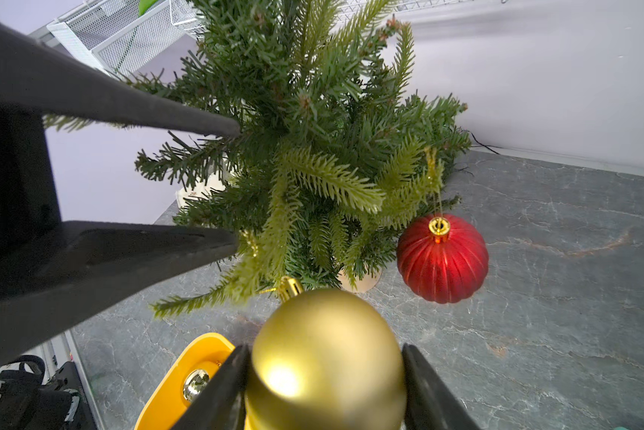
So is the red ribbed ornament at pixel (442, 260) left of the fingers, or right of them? right
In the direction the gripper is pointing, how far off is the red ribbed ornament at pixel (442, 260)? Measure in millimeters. 61 mm
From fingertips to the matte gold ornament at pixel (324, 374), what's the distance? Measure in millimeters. 26 mm
